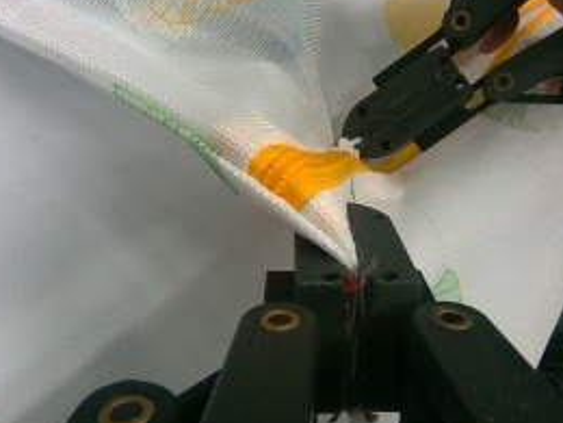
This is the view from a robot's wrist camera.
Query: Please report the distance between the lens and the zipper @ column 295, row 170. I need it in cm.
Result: 9.9 cm
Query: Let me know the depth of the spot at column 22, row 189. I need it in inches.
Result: 4.7 in
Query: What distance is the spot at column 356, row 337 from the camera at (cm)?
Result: 8.0 cm
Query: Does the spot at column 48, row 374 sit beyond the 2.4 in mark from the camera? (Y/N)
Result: Y
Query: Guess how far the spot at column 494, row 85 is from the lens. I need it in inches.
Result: 5.3 in
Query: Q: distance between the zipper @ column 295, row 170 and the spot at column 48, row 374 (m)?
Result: 0.069 m
